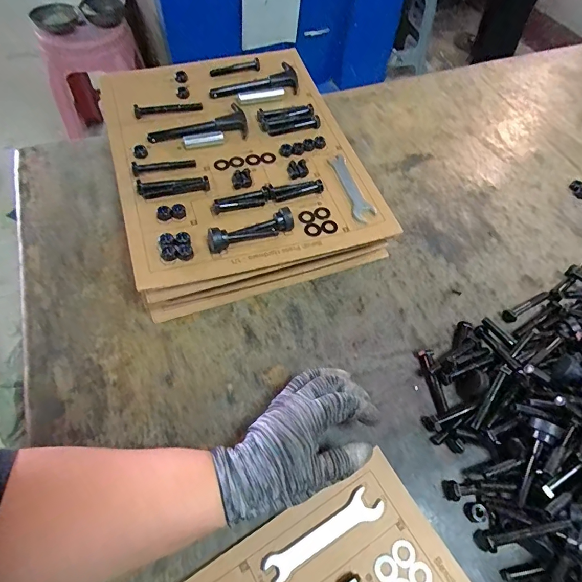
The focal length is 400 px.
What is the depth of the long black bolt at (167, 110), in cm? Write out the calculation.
Edge pixels: (133, 111), (202, 110)
True size across the view ≈ 9.4 cm
Size in pixels = √((202 − 133)² + (111 − 110)²) = 69 px
Distance from the camera = focal length × true size / size in pixels = 400 × 9.4 / 69 = 54.5 cm
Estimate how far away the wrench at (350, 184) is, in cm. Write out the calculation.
Edge pixels: (329, 160), (367, 221)
True size across the view ≈ 8.9 cm
Size in pixels = √((367 − 329)² + (221 − 160)²) = 72 px
Distance from the camera = focal length × true size / size in pixels = 400 × 8.9 / 72 = 49.4 cm
